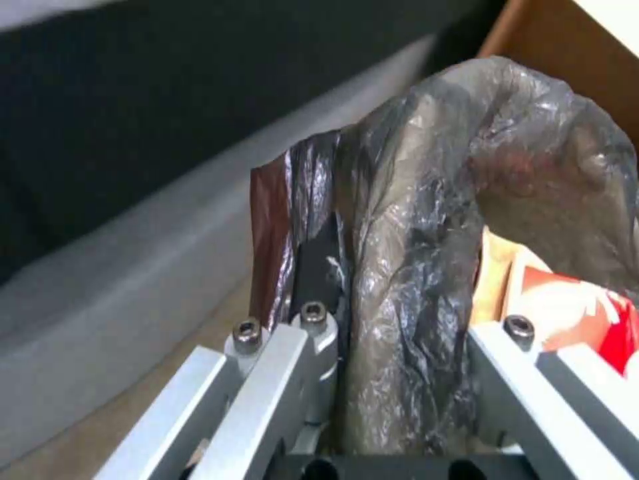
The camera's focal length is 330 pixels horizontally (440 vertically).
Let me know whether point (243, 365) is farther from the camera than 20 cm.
no

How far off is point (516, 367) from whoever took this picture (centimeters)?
7.3 cm

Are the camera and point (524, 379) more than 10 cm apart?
no

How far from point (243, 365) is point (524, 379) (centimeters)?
7.0 cm

